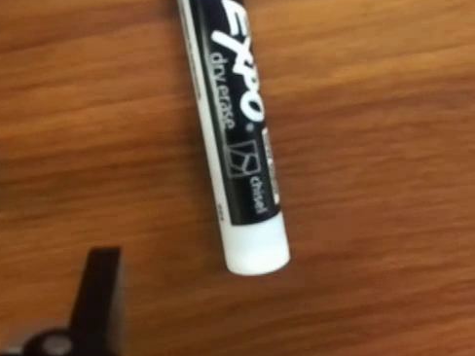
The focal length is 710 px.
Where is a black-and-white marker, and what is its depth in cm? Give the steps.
Location: (231, 98)
Endpoints: (189, 59), (252, 48)
Size in the image = √((252 − 189)² + (59 − 48)²) = 64 px
Real size ≈ 1.7 cm
Distance = focal length × real size ÷ size in the image = 710 × 1.7 ÷ 64 = 18.9 cm
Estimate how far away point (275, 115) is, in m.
0.211
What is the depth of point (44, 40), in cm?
20.1
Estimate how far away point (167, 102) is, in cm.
20.8
